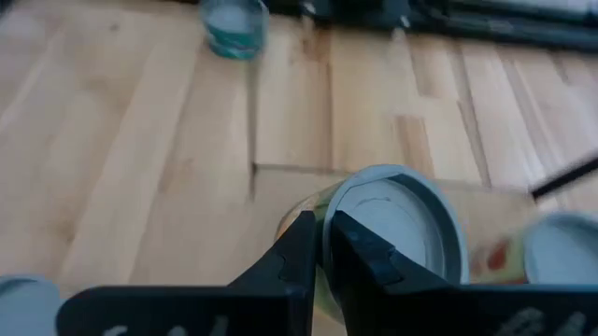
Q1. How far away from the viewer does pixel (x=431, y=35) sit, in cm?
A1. ~37.9 cm.

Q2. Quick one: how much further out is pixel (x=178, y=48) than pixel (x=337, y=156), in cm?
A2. ~4.5 cm.

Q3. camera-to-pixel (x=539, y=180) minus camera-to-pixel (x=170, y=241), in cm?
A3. ~6.8 cm.

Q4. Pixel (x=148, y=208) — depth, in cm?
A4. ~22.5 cm.

